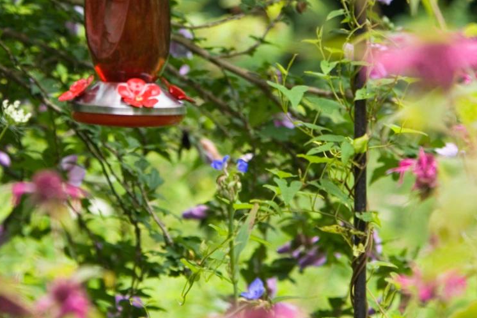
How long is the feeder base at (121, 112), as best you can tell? Approximately 0.4 feet.
